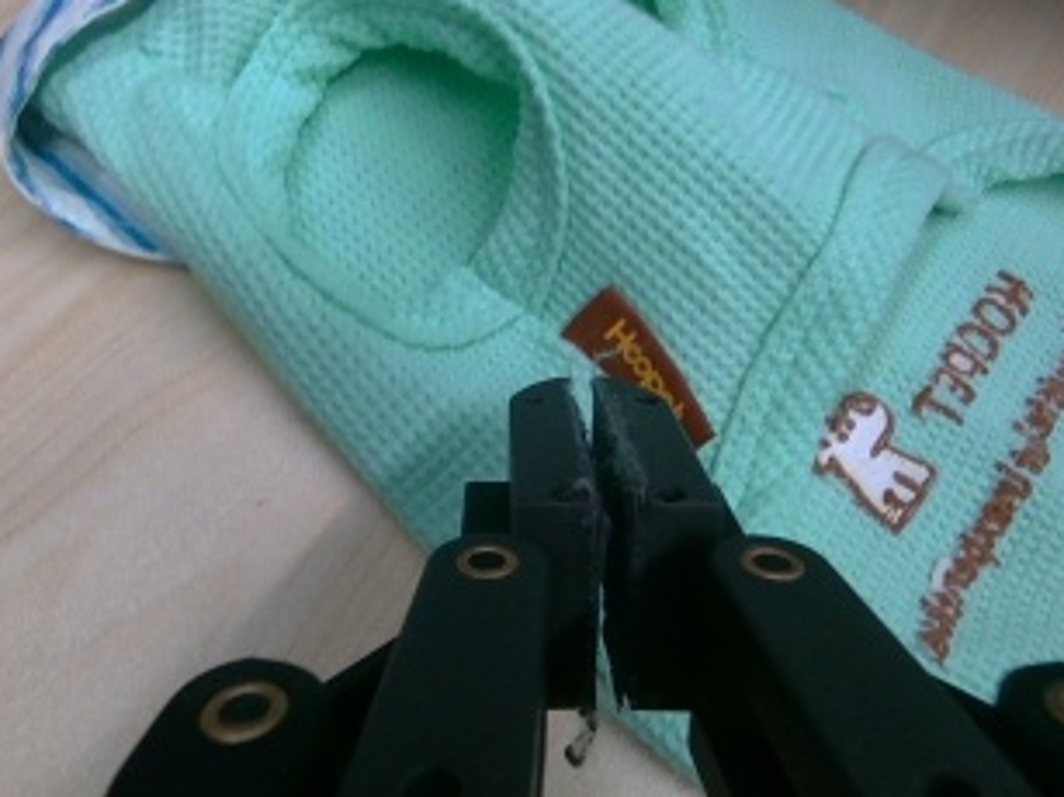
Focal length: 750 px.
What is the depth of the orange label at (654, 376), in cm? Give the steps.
Real span ≈ 2.5 cm
Edges: (585, 308), (708, 430)
Apparent span = sqrt((708 - 585)^2 + (430 - 308)^2) = 173 px
Depth = focal length * real span / apparent span = 750 * 2.5 / 173 = 10.8 cm
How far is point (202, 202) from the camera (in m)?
0.107
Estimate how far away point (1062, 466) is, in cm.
13.2
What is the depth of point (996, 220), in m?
0.149
